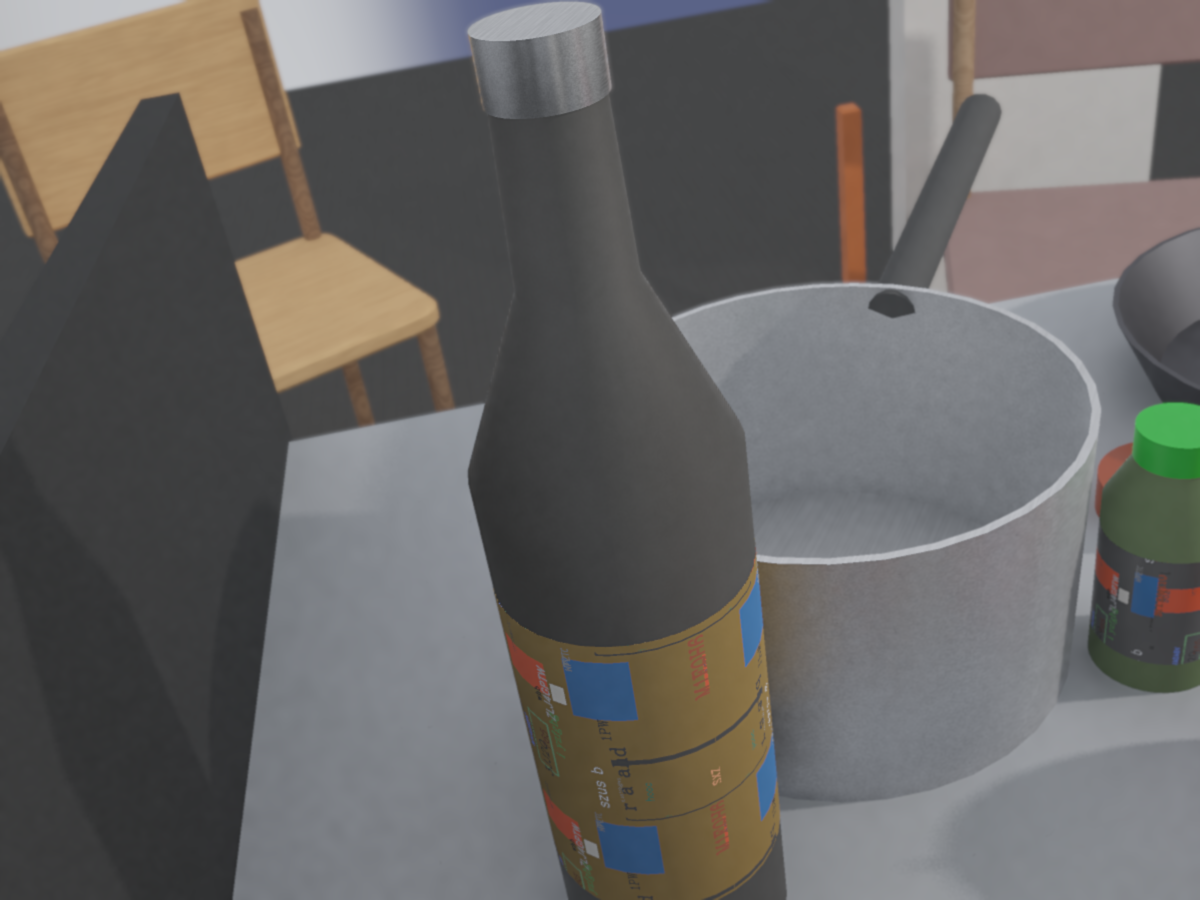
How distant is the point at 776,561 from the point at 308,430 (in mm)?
2111

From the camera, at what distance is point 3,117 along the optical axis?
5.494 ft

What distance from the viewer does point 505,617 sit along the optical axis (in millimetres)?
345

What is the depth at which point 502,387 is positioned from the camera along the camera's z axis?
313 millimetres

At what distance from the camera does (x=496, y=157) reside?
11.25 inches

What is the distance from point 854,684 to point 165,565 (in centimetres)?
25.3

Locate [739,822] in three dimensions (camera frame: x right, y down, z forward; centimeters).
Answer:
(4.2, 11.2, 37.4)

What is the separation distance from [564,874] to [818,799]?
107mm

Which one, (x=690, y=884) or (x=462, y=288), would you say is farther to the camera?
(x=462, y=288)

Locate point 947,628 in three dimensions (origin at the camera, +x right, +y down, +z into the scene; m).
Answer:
(0.116, 0.060, 0.415)

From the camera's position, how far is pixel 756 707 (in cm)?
36.3

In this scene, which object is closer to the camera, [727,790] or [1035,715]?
[727,790]

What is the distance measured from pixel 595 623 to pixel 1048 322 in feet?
1.648

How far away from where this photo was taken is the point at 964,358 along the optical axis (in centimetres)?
54.2

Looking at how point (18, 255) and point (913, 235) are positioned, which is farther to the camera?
point (18, 255)

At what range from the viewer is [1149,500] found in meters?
0.445

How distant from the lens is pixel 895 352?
563 mm
